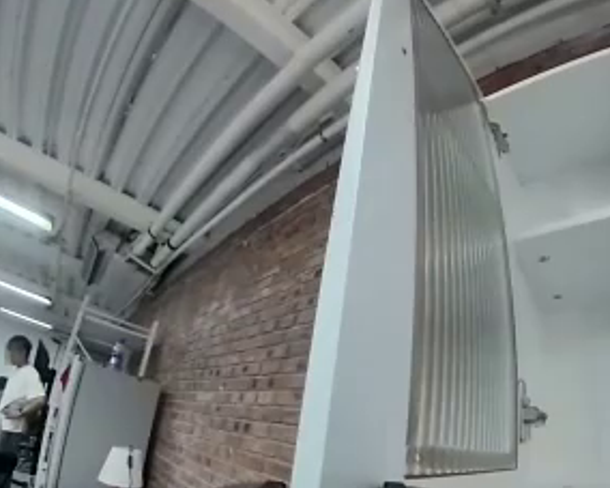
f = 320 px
**How far away does the surface at 291,158 sit from the point where this was shot? In m, please.**
1.56

**How far away does the surface at 525,61 sit from the point where this was shot? In m, please.**
0.95

**How far away does the surface at 211,95 sit from the point where this was shot? In m, please.**
1.80

